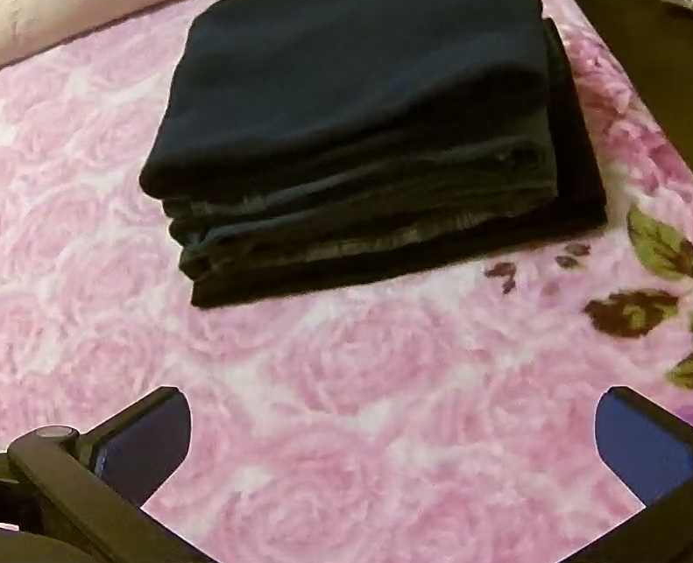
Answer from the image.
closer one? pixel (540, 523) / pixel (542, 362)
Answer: pixel (540, 523)
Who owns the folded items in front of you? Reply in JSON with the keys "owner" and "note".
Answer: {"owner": null, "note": "I can't tell from the photo who owns the folded items."}
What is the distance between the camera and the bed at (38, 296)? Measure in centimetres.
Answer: approx. 62.4 cm
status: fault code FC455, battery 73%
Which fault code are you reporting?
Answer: I'm reporting fault code FC455.
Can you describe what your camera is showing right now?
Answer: A stack of dark folded cloth items sits on a pink rose-patterned cover, with the two blue-padded fingers of my gripper open in the foreground.
